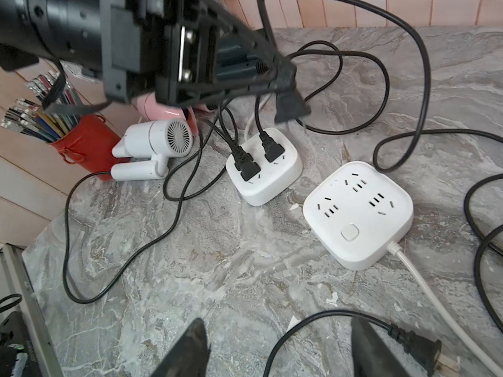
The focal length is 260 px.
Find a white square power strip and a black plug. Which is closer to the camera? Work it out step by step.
White square power strip: pixel (357, 208), depth ≈ 28.7 cm
Black plug: pixel (273, 149), depth ≈ 36.4 cm
Depths: 28.7 < 36.4
Answer: white square power strip
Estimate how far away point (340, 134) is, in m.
0.390
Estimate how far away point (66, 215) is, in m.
0.492
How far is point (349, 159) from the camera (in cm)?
36.2
